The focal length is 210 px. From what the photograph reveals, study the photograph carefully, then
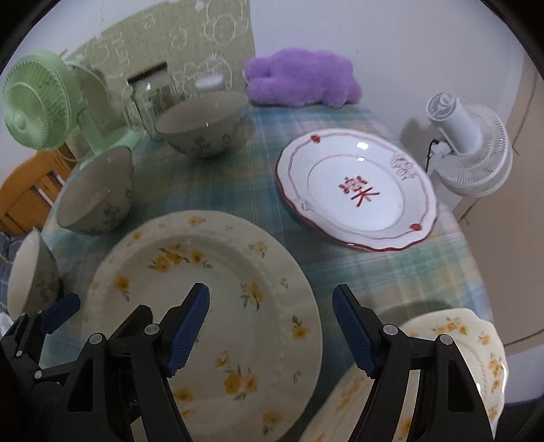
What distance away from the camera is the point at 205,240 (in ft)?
0.54

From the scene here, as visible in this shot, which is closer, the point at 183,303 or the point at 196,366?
the point at 183,303

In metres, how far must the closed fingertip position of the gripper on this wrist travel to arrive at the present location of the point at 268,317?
0.02

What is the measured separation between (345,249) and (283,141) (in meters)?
0.18

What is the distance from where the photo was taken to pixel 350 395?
0.284 ft

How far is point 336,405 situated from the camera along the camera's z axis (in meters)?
0.09

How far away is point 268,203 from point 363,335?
0.17m

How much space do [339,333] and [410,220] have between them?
12.5cm

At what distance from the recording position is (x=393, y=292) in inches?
6.11

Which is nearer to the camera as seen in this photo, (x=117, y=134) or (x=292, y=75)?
(x=292, y=75)

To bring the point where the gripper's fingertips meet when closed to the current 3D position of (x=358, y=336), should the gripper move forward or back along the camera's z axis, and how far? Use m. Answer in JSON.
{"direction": "back", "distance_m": 0.054}

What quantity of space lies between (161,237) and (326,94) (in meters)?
0.36

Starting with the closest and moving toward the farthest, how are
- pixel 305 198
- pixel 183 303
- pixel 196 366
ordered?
pixel 183 303 → pixel 196 366 → pixel 305 198

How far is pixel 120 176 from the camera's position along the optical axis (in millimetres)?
161

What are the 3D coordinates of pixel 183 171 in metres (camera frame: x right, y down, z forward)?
(-0.116, -0.082, 0.257)

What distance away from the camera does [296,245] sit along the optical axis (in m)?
0.19

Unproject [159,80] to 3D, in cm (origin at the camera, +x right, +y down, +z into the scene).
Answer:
(-17.2, -23.7, 22.6)

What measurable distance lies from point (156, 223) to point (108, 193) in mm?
60

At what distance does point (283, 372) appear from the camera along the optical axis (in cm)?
10.6

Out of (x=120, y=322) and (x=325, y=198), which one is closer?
(x=120, y=322)

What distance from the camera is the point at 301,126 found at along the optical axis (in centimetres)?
29.5

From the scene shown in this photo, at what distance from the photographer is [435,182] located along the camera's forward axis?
0.52m

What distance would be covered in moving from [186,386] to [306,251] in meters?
0.15

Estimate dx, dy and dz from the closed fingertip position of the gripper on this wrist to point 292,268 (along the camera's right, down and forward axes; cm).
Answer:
(1.4, -1.2, 1.2)

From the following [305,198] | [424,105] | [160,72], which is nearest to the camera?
[305,198]

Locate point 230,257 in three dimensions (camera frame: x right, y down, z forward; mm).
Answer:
(-31, 19, 159)

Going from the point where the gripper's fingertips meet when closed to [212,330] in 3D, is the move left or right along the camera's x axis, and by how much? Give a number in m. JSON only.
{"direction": "left", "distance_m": 0.045}
